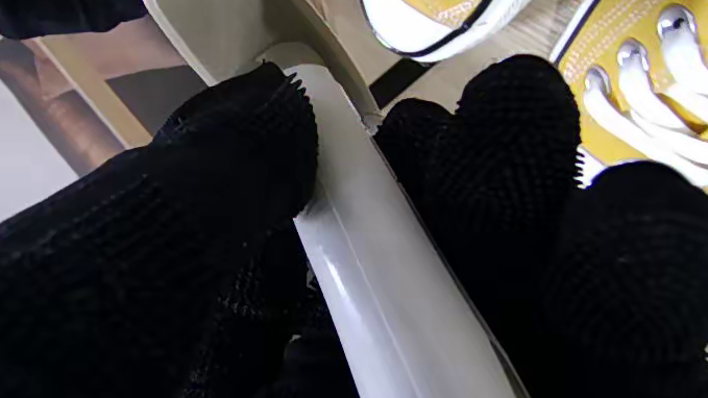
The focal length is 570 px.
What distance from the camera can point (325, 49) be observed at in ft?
0.497

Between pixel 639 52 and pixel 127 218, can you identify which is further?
pixel 639 52

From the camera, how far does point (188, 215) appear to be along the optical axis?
0.072 metres

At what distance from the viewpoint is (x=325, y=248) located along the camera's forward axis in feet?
0.315

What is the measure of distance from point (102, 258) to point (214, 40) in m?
0.094

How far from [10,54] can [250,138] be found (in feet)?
2.066

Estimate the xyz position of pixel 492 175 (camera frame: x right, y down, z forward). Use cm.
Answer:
(2.1, -0.4, 9.4)

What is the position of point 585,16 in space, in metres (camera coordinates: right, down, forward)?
(0.068, -0.055, 0.176)

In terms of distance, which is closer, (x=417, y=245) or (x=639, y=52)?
(x=417, y=245)

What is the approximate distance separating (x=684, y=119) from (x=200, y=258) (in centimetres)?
13.6

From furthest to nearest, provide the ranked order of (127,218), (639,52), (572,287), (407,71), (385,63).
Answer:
(385,63) > (407,71) > (639,52) > (572,287) > (127,218)

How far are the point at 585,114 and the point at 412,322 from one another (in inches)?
5.16

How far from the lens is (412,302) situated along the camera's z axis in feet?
0.282

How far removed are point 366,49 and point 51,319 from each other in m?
0.353

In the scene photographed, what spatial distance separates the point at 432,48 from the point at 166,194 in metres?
0.187

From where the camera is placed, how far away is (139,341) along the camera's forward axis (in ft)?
0.212

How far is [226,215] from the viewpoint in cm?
7.8

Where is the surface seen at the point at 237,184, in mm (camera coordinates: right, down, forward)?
(-17, -2, 81)

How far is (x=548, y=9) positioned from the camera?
0.239 m

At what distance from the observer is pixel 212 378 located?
11.3 centimetres

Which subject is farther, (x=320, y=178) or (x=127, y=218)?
(x=320, y=178)

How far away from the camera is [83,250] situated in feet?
0.204

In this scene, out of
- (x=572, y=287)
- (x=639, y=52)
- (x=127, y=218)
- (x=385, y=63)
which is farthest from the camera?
(x=385, y=63)
